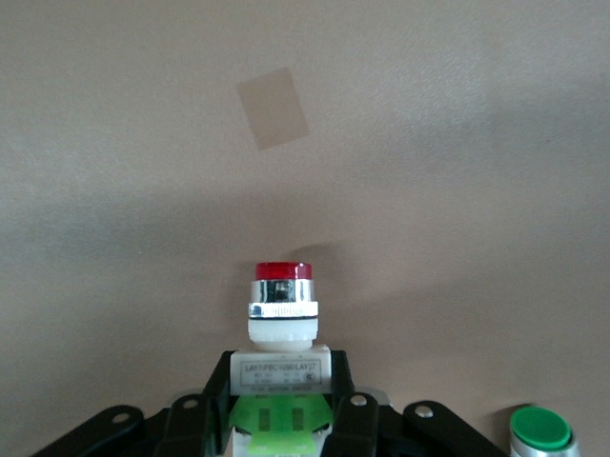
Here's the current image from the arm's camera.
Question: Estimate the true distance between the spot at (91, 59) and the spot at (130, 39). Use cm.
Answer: 1.8 centimeters

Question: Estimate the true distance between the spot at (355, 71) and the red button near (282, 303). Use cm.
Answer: 10.1 centimeters

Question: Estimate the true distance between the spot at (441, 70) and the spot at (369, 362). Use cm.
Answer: 13.7 centimeters

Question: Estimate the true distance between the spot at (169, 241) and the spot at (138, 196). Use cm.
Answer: 2.4 centimeters

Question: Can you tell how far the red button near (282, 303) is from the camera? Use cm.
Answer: 14.8 centimeters

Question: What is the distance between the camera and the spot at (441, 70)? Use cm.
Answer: 15.6 centimeters

